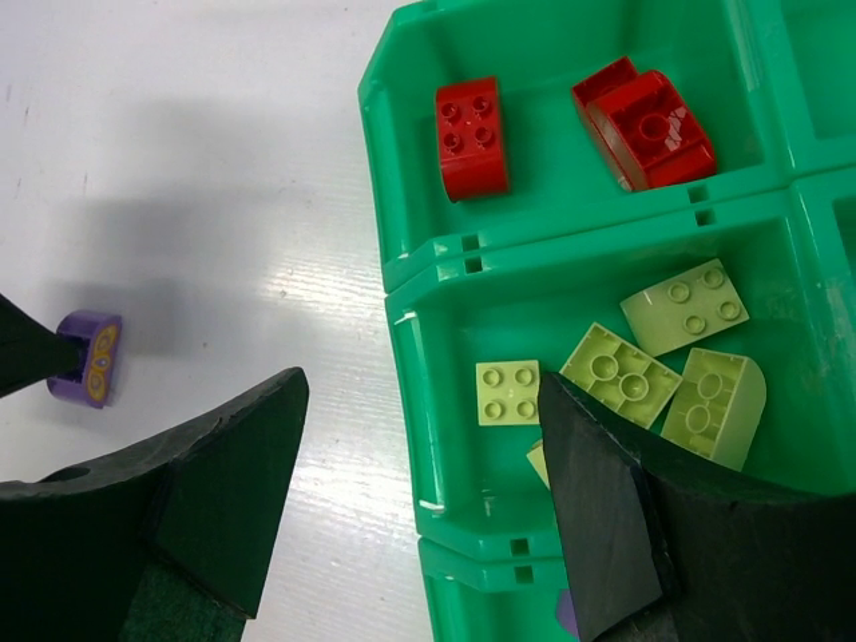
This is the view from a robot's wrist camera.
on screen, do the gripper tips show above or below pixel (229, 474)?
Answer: Above
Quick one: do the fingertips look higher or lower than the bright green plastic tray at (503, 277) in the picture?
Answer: Lower
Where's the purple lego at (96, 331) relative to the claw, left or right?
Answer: left
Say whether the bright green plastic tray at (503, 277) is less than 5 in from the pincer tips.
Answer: Yes
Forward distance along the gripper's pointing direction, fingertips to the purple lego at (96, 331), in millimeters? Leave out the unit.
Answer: 125
